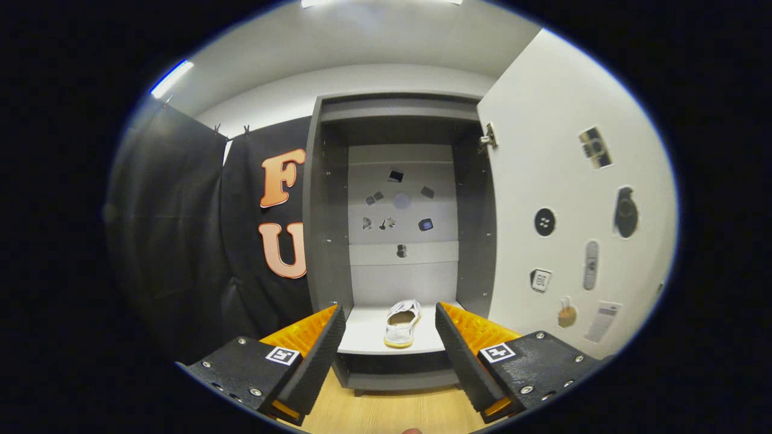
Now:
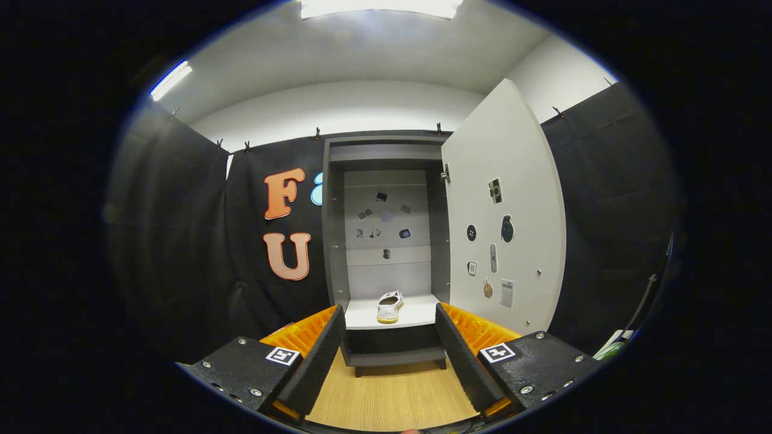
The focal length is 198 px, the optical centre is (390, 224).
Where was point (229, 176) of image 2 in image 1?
[226, 163]
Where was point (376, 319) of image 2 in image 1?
[383, 343]
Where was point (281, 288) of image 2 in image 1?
[278, 286]
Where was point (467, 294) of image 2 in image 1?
[522, 316]
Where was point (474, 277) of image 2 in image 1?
[543, 294]
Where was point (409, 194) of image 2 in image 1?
[432, 173]
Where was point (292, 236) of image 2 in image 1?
[289, 227]
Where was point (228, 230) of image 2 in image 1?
[222, 221]
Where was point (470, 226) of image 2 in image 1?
[543, 211]
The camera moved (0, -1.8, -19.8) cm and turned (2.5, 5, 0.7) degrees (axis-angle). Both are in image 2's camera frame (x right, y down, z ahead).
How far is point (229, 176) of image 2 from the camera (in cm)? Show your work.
Same point in image 1: (226, 163)
Lens distortion: too large to triangulate
Estimated depth: about 99.1 cm
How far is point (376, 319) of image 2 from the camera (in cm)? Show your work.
Same point in image 1: (383, 343)
Lens distortion: too large to triangulate
Estimated depth: about 55.8 cm
